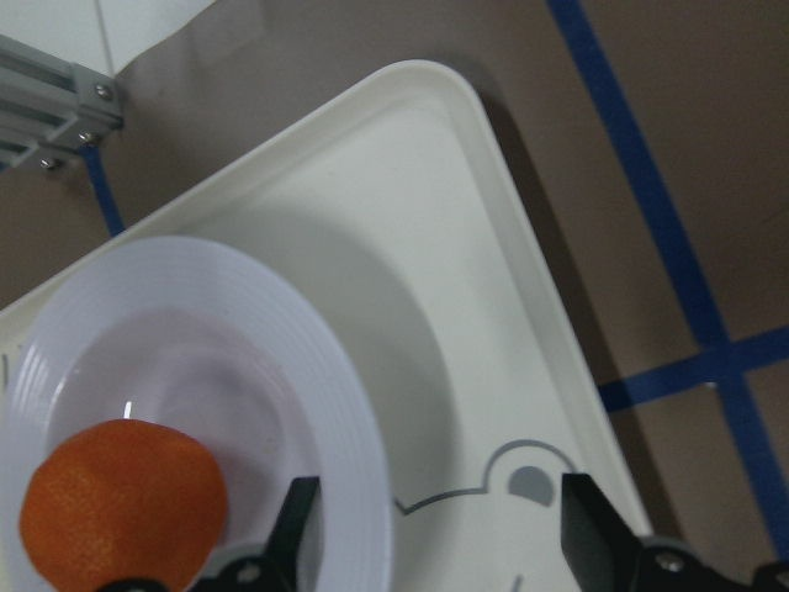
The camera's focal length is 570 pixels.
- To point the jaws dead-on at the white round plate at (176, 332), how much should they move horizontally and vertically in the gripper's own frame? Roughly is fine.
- Pointing the fingers straight at the white round plate calls for a shift of 111 mm left and 33 mm up.
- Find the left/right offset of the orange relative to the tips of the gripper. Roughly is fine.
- To line the gripper up with the orange, it needs to move 112 mm left.
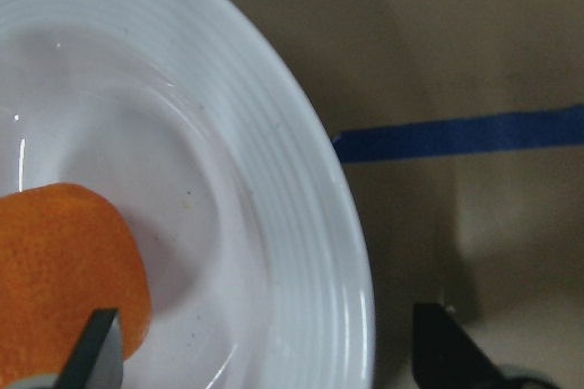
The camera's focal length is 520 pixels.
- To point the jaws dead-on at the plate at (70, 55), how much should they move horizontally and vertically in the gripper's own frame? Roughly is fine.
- Pointing the fingers straight at the plate at (70, 55) calls for a shift of 67 mm left and 83 mm up.
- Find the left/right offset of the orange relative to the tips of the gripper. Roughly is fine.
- To line the gripper up with the orange, it needs to move 74 mm left.
